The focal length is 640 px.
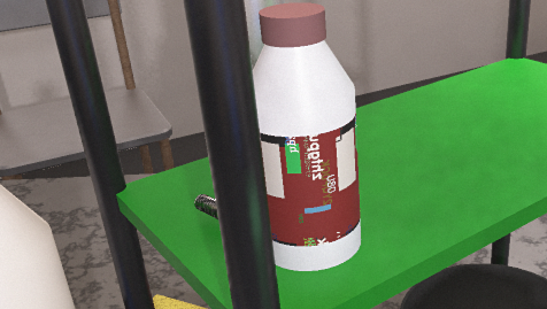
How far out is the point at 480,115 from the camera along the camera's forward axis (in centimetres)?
48.3

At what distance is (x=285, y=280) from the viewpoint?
1.046 ft

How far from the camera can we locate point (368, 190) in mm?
394

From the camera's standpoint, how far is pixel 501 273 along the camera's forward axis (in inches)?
24.59

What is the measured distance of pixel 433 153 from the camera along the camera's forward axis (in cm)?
43.1

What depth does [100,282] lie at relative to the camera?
808 millimetres

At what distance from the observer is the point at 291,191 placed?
306 millimetres

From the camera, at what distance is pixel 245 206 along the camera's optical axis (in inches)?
9.38

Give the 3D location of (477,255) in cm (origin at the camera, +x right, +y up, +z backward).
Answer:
(25.2, -12.5, -76.9)

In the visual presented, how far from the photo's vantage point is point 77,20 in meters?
0.377
